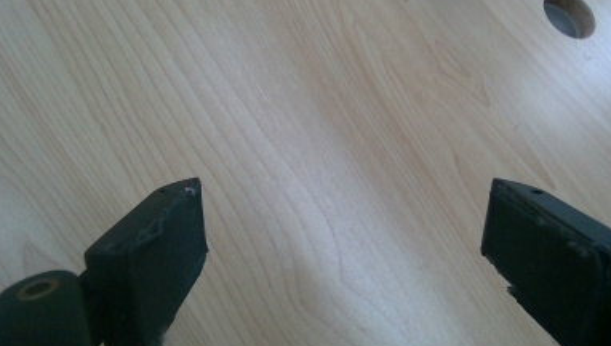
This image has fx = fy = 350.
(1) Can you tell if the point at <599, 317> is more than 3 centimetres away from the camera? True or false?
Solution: True
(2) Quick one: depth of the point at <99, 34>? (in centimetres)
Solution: Approximately 21.1 centimetres
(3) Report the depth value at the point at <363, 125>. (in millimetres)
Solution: Approximately 223 millimetres
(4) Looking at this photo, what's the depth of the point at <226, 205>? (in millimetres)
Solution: Approximately 194 millimetres
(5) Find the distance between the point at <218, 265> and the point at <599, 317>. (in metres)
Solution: Approximately 0.159 metres
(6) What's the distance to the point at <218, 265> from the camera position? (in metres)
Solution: Approximately 0.184 metres
